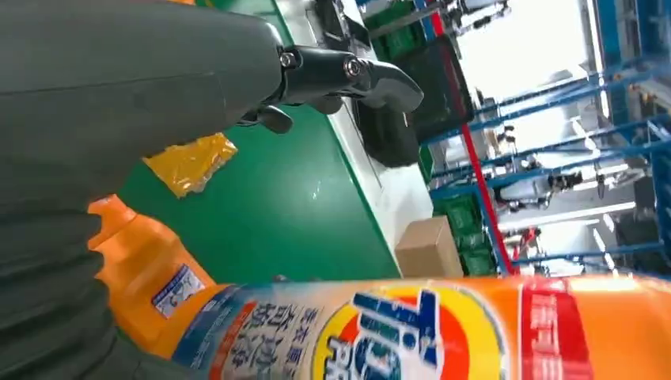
Input: Could you check which is nearer to the camera, pixel (417, 28) or pixel (138, 279)?
Output: Pixel (138, 279)
Input: Please give distance of pixel (138, 279) from pixel (329, 17).
Output: Roughly 70 cm
Input: Depth reading at pixel (506, 267)?
Output: Roughly 252 cm
Input: Quick check: how far is pixel (417, 28) from pixel (298, 115)?
Output: Roughly 174 cm
Input: Give the depth of pixel (174, 305) relative to the camera.
Output: Roughly 29 cm
Input: What depth would a depth sensor at the camera report for pixel (329, 17)?
Output: Roughly 77 cm
Input: What's the depth to pixel (483, 270)?
Output: Roughly 266 cm
Input: For this image, determine the depth of pixel (298, 115).
Output: Roughly 65 cm
